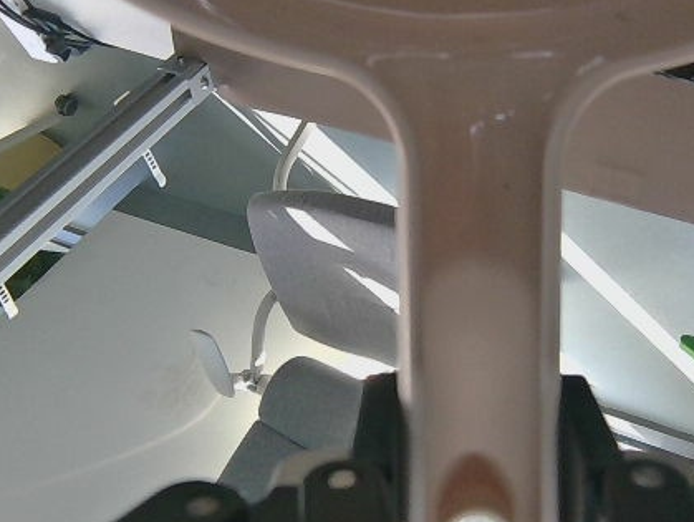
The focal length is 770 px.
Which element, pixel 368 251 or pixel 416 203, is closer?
pixel 416 203

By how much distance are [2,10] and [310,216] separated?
1.945 ft

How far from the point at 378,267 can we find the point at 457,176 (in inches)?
44.31

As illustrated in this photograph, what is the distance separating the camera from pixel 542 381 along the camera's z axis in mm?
133

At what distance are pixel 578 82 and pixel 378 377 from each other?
66 mm

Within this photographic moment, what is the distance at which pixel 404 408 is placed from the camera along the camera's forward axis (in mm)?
138

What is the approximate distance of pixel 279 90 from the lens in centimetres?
62.8

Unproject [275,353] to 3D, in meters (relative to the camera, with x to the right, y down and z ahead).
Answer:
(-0.145, 0.190, 1.595)

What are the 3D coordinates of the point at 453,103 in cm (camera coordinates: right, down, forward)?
(1.9, -2.8, 13.5)

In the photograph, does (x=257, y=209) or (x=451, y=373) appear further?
(x=257, y=209)

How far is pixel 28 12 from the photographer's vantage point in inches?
29.82

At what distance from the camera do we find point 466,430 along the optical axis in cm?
13.4

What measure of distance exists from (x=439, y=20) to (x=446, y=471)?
3.68 inches

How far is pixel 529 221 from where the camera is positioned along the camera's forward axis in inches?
5.18

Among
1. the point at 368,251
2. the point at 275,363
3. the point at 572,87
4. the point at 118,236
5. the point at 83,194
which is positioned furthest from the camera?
the point at 118,236

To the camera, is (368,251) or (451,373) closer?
(451,373)

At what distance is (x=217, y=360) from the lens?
142.3cm

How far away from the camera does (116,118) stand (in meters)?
0.596

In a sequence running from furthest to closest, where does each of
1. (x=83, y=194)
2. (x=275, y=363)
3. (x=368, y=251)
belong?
1. (x=275, y=363)
2. (x=368, y=251)
3. (x=83, y=194)

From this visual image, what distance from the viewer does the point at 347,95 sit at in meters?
0.584

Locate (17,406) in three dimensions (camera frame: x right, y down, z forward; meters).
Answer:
(-0.719, 0.319, 1.757)

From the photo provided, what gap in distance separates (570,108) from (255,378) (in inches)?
56.73

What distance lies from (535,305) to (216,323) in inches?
68.53
